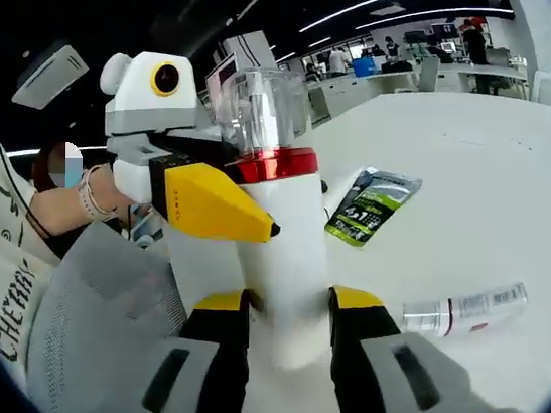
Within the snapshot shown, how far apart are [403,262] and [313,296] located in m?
0.153

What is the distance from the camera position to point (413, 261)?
18.4 centimetres

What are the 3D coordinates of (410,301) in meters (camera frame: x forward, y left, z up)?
(0.153, -0.122, -0.090)

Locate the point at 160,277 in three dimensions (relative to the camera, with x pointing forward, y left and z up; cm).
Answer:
(34.1, 21.5, -13.4)

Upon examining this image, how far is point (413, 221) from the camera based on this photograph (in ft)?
0.741

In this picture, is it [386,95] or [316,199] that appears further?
[386,95]

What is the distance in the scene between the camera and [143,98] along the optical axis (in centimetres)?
11.5

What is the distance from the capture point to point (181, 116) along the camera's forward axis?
15.0cm

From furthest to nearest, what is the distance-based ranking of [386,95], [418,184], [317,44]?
[317,44] → [386,95] → [418,184]

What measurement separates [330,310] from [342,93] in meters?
2.972

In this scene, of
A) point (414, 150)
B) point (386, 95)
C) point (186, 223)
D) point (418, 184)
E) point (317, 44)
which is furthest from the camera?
point (317, 44)

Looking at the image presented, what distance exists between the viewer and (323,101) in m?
3.535

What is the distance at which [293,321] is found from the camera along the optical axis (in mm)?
91

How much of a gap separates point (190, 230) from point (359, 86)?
110.86 inches

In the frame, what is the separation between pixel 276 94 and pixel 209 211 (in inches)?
2.28

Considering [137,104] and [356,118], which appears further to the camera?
[356,118]

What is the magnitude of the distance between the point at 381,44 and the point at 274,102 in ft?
20.830

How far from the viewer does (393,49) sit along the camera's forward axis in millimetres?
3807

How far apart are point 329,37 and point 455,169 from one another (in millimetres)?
5962

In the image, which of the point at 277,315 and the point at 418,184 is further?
the point at 418,184

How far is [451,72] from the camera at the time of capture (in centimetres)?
118.9

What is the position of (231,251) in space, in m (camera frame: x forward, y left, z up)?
(0.332, 0.071, -0.072)

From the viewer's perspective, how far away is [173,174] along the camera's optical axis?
0.076 metres
